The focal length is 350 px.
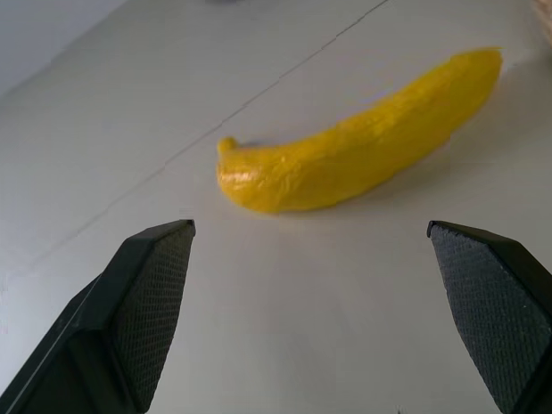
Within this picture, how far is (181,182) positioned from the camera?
237 millimetres

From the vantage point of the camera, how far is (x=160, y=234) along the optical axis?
0.265 ft

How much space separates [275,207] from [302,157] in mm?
32

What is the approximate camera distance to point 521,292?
6.3cm

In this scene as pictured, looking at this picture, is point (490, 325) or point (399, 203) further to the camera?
point (399, 203)

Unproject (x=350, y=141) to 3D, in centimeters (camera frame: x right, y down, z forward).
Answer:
(3.4, -3.0, 16.2)

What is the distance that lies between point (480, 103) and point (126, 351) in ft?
0.586

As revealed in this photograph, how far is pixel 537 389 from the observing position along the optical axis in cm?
6.1

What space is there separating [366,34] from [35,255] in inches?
11.63

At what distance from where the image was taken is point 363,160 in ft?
0.544

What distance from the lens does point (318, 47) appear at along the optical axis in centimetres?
25.6

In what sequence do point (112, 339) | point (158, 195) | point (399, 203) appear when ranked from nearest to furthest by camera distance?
point (112, 339), point (399, 203), point (158, 195)

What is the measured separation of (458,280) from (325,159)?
3.63 inches

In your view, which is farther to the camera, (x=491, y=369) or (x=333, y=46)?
(x=333, y=46)

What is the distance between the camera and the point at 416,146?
6.54 inches

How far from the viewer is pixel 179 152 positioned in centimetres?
25.7

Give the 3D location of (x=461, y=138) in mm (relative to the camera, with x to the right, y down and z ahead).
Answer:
(87, -32, 165)

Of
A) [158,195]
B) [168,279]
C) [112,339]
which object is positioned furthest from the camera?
[158,195]

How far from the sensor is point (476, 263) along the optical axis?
0.077 metres

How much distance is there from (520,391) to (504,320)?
0.041ft

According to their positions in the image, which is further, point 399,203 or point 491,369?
point 399,203

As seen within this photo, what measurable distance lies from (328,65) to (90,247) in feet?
0.677

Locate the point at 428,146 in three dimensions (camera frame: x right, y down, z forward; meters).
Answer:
(0.073, -0.029, 0.168)
